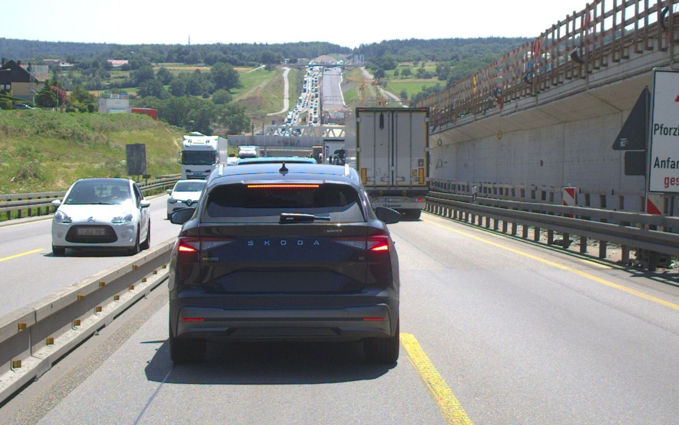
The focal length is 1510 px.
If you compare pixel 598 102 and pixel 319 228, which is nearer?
pixel 319 228

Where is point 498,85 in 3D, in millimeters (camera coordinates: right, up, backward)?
(7126, 5643, -67828)

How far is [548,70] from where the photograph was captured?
52.9 m

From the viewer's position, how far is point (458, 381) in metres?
11.2

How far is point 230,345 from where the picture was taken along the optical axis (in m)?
11.4

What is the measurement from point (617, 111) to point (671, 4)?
12395 millimetres

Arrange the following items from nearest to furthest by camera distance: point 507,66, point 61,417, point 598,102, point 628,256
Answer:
point 61,417, point 628,256, point 598,102, point 507,66

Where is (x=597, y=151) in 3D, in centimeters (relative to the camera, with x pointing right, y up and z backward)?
(844, 198, -4972)

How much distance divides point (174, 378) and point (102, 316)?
3.69 m

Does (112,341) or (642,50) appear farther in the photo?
(642,50)

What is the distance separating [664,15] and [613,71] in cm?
649

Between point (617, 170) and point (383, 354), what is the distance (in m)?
35.8

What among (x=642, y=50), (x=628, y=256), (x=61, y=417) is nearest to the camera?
(x=61, y=417)

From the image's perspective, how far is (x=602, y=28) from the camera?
4303cm

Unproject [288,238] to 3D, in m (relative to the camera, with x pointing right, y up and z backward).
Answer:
(-0.37, -0.19, -10.96)

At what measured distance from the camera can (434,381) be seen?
11186mm

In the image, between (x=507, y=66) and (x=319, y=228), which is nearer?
(x=319, y=228)

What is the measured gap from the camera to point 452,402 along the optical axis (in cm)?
1014

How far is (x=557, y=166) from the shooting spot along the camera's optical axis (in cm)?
5807

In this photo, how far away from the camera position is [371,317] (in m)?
11.0

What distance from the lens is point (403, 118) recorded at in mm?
53260

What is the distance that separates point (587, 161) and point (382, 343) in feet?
136

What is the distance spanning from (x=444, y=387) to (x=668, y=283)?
1110 centimetres
